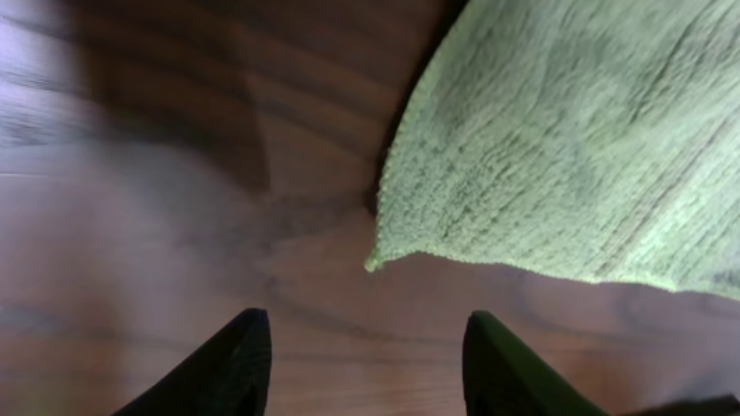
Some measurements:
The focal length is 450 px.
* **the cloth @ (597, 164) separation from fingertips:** 10.6 centimetres
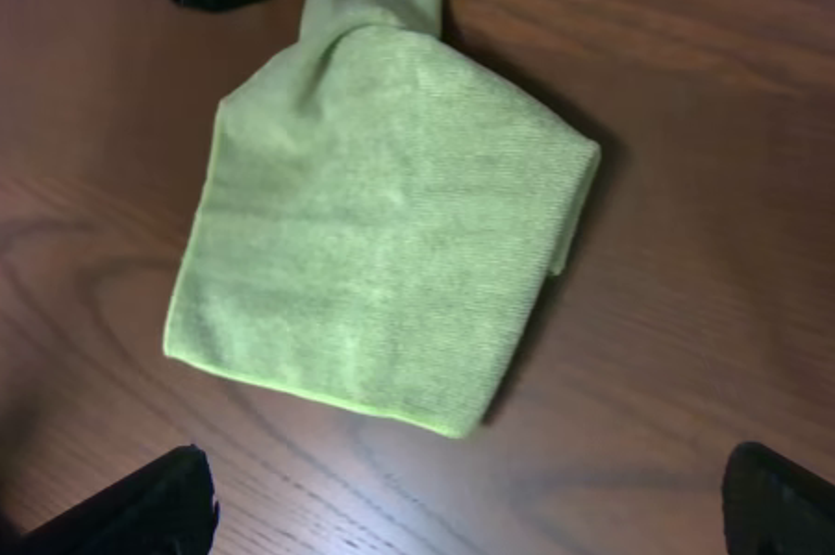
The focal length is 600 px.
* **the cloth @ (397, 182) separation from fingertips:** 24.0 centimetres
